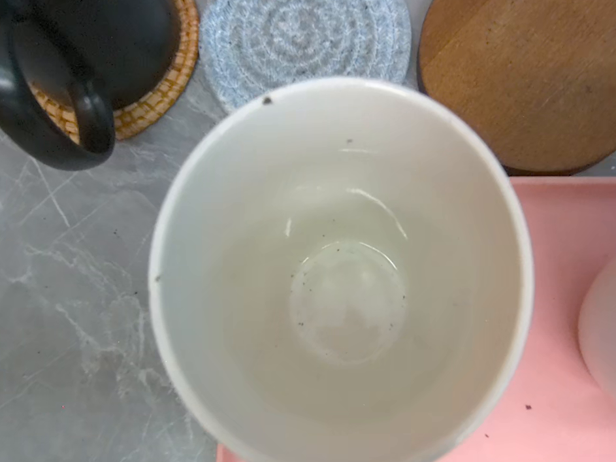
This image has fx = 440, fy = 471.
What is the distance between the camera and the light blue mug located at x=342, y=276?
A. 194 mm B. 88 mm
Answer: A. 194 mm
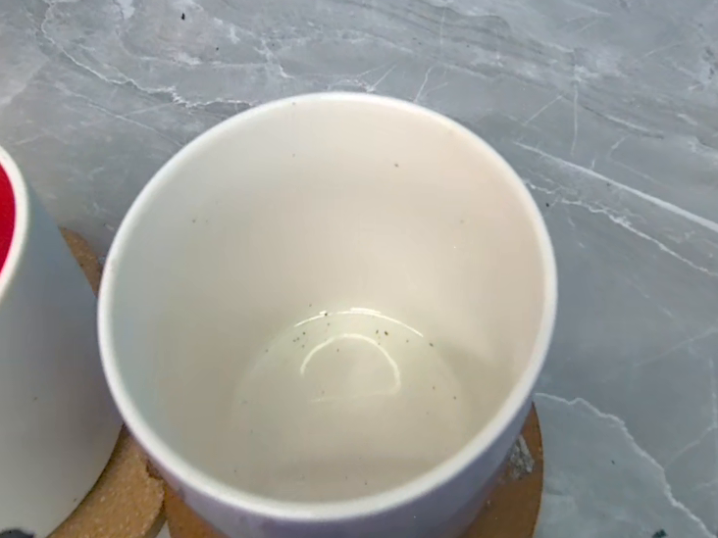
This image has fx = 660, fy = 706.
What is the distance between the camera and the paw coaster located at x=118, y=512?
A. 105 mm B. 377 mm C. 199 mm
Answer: C. 199 mm
